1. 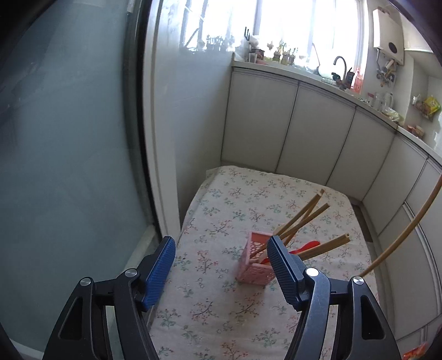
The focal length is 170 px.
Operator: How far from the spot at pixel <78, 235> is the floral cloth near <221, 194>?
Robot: 45.3 cm.
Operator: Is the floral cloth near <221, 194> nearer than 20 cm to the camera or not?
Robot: Nope.
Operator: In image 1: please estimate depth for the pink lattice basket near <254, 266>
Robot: 26.9 cm.
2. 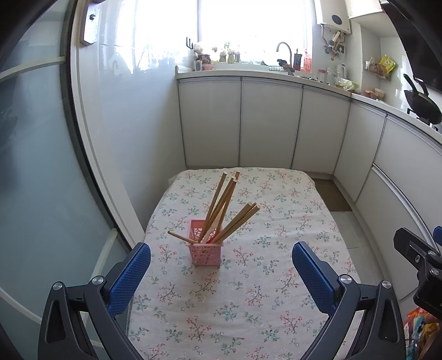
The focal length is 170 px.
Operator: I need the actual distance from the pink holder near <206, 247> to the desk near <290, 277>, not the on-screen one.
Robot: 22.7 cm.
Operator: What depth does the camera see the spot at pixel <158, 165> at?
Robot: 80.1 cm.
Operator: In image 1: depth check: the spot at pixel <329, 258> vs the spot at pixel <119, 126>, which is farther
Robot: The spot at pixel <329, 258>.
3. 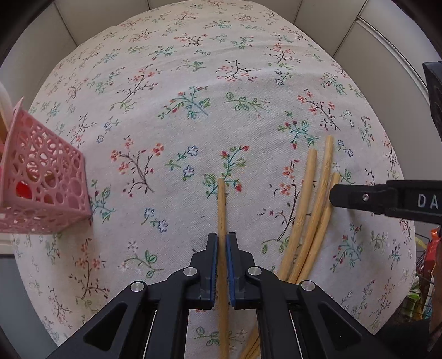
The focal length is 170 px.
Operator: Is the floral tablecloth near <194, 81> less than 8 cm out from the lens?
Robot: Nope.
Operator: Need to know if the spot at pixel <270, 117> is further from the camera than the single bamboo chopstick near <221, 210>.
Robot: Yep.
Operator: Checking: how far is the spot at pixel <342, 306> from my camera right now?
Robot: 10.8 cm.
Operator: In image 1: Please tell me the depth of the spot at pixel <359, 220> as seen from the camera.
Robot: 97.2 cm.
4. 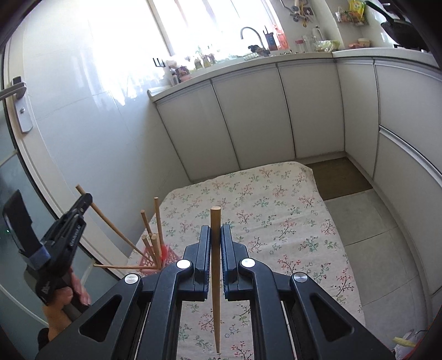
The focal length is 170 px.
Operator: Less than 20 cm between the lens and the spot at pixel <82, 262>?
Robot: Nope.
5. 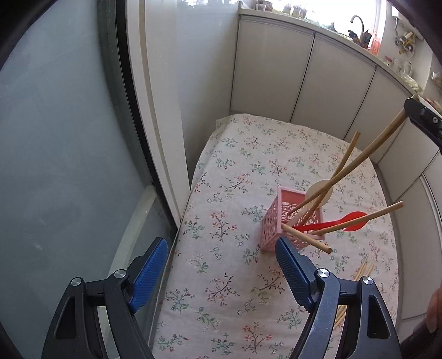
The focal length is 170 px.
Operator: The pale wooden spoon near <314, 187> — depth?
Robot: 22.8 cm.
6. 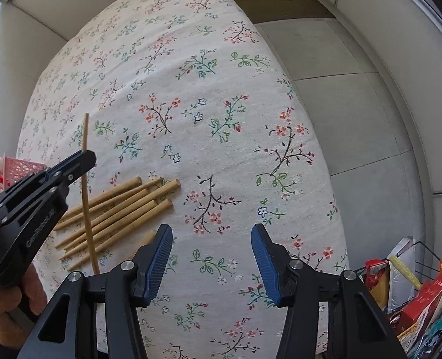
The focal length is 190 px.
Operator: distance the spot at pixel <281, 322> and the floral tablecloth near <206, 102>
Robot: 24.3 cm.
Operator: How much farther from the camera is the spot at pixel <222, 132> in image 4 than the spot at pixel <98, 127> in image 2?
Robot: 81.0 cm.
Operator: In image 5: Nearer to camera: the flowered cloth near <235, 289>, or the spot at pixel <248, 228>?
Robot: The flowered cloth near <235, 289>.
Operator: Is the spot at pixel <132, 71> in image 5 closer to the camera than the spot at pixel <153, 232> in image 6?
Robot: Yep.
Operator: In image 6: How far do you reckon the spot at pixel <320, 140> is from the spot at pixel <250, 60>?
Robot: 36.9 cm.
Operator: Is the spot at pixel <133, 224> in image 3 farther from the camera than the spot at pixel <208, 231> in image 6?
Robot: Nope.
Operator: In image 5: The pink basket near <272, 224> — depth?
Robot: 24.6 cm.
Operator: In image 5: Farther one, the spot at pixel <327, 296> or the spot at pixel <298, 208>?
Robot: The spot at pixel <298, 208>.
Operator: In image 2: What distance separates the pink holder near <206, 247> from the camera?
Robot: 34.5 cm.
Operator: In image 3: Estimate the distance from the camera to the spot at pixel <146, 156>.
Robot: 13.9 cm.
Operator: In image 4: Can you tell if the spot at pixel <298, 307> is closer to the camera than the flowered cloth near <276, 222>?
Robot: Yep.
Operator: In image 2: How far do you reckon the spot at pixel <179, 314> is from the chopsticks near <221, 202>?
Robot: 26.5 cm.
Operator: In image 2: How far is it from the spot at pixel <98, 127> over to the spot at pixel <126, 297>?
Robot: 30.3 cm.
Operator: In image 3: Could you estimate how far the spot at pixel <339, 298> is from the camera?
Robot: 11.0 cm.
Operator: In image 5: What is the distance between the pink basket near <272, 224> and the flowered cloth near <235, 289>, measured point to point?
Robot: 12.5 cm.
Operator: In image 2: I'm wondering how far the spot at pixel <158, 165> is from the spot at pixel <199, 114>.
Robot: 47.9 cm.
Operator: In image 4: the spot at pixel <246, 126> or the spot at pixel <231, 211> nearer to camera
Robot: The spot at pixel <231, 211>.
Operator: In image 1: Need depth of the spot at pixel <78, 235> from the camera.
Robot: 12.2 cm.
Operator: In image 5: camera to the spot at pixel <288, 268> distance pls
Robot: 8.8 cm.
